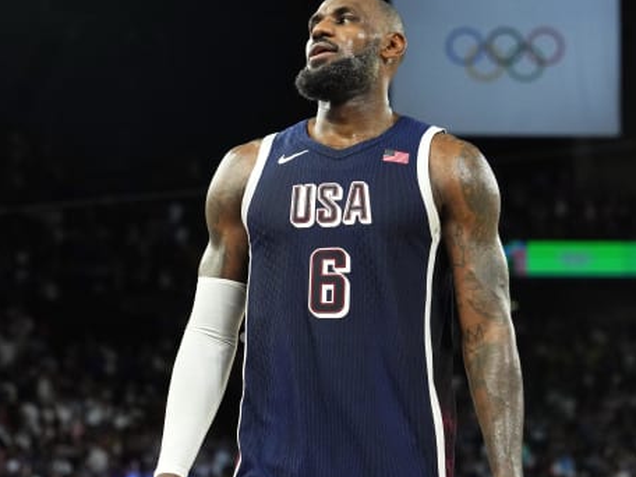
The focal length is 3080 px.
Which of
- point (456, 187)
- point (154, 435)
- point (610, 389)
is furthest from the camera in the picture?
point (610, 389)

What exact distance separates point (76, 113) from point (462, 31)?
931 centimetres

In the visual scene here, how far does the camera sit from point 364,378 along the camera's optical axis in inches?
290

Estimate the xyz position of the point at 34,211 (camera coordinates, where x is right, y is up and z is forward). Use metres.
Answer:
(-4.41, 0.42, 47.91)

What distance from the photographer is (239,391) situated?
167ft

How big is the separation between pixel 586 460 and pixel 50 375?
346 inches

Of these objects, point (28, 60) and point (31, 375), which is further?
point (28, 60)

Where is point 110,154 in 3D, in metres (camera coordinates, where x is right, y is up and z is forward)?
(-3.76, 1.53, 56.03)

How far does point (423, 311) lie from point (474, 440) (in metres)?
39.0

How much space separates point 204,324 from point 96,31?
1882 inches

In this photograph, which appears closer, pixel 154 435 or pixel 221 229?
pixel 221 229

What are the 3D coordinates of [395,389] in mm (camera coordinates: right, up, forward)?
(186, -363, 7381)

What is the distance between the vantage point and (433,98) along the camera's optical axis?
200ft

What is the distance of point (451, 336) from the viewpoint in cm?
777

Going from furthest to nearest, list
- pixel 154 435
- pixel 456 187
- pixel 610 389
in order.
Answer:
pixel 610 389, pixel 154 435, pixel 456 187

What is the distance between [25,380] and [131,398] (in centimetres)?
458

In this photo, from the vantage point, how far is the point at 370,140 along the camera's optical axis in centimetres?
780

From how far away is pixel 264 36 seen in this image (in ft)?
197

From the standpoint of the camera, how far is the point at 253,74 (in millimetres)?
59775

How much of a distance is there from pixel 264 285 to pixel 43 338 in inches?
1475

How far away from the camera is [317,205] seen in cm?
759

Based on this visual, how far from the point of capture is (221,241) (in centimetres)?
798

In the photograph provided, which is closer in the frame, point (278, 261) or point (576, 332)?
point (278, 261)
